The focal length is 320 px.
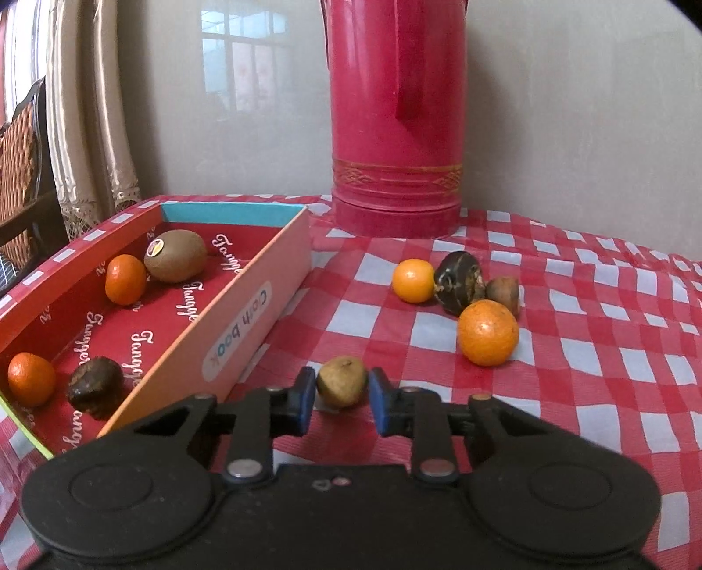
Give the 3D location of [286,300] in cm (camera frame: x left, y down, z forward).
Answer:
(4.0, 0.2, 23.3)

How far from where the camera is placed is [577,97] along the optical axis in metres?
0.283

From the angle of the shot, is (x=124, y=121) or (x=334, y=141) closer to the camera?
(x=334, y=141)

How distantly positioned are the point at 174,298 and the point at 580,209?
1.660 ft

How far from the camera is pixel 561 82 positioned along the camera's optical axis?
0.282 metres

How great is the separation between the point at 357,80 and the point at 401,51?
0.065m

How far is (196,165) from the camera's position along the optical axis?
534 millimetres

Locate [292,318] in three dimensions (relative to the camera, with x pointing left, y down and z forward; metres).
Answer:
(0.035, 0.014, 0.226)

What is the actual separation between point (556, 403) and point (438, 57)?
284 millimetres

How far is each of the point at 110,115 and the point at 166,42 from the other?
0.176 metres

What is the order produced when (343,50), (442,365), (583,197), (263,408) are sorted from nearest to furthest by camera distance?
(263,408)
(442,365)
(343,50)
(583,197)

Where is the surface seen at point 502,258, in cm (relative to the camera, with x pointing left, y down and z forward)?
(-14.8, -3.6, 27.7)

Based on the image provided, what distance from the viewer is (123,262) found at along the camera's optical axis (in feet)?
0.737

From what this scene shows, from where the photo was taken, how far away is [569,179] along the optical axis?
348 millimetres

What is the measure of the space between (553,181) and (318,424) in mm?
426

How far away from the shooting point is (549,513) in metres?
0.038

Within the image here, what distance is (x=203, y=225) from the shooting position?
0.289 metres

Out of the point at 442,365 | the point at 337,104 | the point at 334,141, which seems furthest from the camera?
the point at 334,141

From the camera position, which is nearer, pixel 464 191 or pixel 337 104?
pixel 337 104

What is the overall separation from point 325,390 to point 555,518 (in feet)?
0.408

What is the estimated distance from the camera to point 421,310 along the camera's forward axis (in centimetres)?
23.2

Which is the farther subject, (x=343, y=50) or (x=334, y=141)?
(x=334, y=141)

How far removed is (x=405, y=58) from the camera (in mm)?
199
